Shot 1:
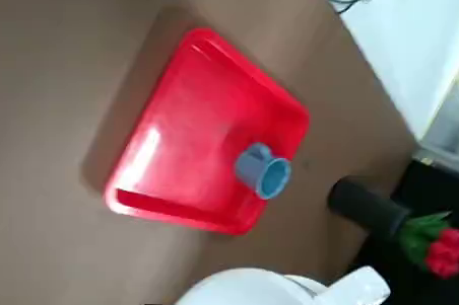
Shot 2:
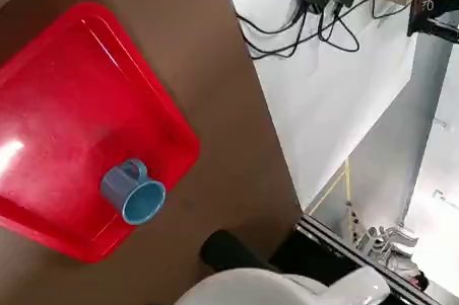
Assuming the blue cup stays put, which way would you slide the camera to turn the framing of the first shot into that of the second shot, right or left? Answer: right
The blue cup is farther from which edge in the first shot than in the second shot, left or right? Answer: left
